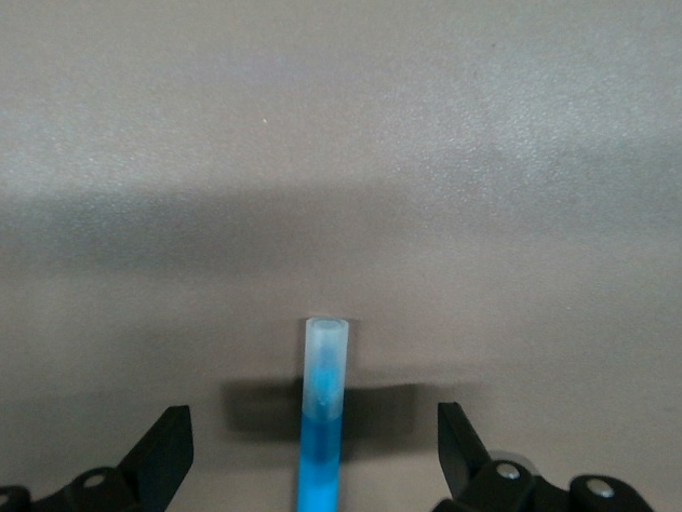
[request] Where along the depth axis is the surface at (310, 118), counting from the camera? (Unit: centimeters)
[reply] 13.9 cm
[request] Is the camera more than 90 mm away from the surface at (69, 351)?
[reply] yes
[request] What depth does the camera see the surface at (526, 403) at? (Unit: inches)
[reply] 6.2 in
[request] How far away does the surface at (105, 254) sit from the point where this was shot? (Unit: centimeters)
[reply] 14.8 cm
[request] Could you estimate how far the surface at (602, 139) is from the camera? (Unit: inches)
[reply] 5.5 in
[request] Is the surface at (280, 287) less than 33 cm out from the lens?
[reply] yes
